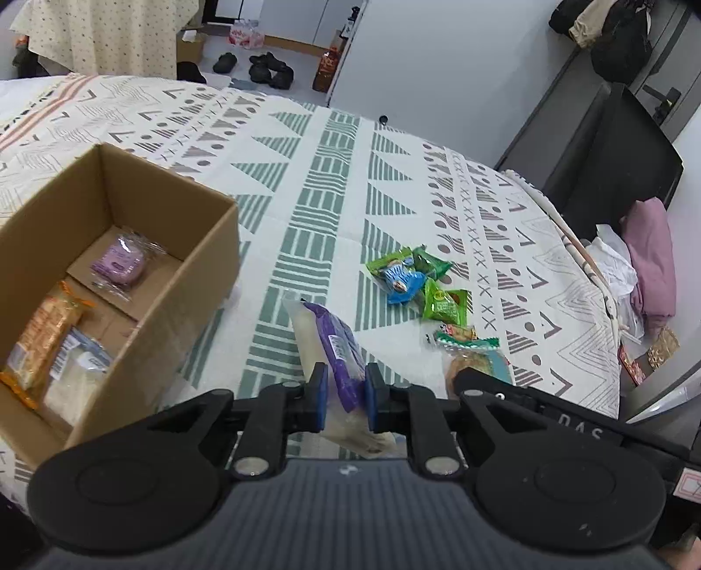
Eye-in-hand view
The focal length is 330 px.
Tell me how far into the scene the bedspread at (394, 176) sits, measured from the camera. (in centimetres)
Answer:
Estimated at 45.9 centimetres.
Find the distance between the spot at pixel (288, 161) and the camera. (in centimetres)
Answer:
Looks like 41.0 centimetres.
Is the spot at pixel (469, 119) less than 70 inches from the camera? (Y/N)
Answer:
Y
